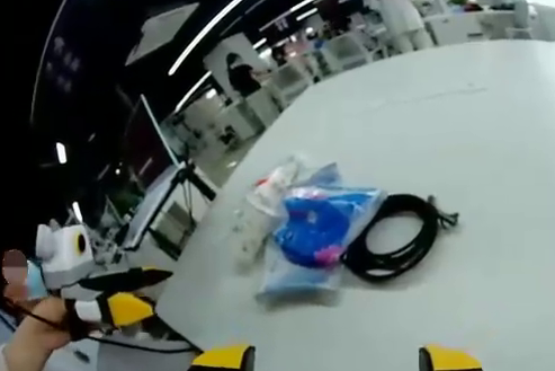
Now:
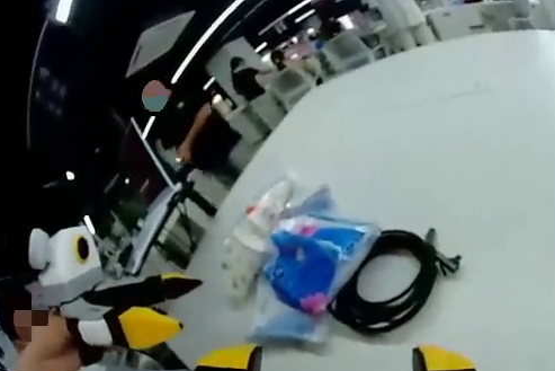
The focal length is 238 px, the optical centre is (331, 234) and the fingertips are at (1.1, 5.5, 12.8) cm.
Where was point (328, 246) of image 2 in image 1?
[341, 204]
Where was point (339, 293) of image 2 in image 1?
[350, 247]
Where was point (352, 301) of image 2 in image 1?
[362, 254]
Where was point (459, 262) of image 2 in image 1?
[458, 218]
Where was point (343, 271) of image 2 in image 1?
[355, 227]
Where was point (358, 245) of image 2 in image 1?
[368, 205]
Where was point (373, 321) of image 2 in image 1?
[381, 270]
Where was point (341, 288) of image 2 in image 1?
[352, 242]
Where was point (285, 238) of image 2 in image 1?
[297, 202]
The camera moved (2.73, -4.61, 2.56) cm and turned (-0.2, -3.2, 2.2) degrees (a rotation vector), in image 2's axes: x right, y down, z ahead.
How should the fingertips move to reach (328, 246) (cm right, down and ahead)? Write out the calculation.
Match in image 1: (341, 204)
Lens distortion: small
Corrected for the turn = (341, 204) rotated by (0.2, 3.2, -2.2) degrees = (353, 202)
Shift in y = 202 - 246 = -44 px
Pixels from centre = 202 - 234 = -32 px
Depth = (focal length * move down - pixels from centre * move ahead) / shift = (238 * (-4.61) - (-32) * 2.56) / (-44) = (-1097.18 - (-81.92)) / (-44) = -1015.26 / (-44) = 23.1 cm
Right of the camera = (x - centre x) * depth / focal length = (328 - 331) * 23.1 / 238 = -0.3 cm
Down from the camera = (y - centre y) * depth / focal length = (246 - 234) * 23.1 / 238 = 1.2 cm
Offset = (right, down, depth) - fingertips = (-0.3, 1.2, 23.1) - (1.1, 5.5, 12.8) = (-1.4, -4.3, 10.3) cm
Would the fingertips close on that exact spot? no
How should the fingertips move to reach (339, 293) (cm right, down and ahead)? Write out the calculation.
Match in image 1: (350, 247)
Lens distortion: small
Corrected for the turn = (350, 247) rotated by (0.2, 3.2, -2.2) degrees = (364, 245)
Shift in y = 245 - 293 = -48 px
Pixels from centre = 245 - 234 = 11 px
Depth = (focal length * move down - pixels from centre * move ahead) / shift = (238 * (-4.61) - 11 * 2.56) / (-48) = (-1097.18 - 28.16) / (-48) = -1125.34 / (-48) = 23.4 cm
Right of the camera: about 0.8 cm
Down from the camera: about 6.0 cm
Offset = (right, down, depth) - fingertips = (0.8, 6.0, 23.4) - (1.1, 5.5, 12.8) = (-0.3, 0.5, 10.6) cm
Would the fingertips close on that exact spot? no
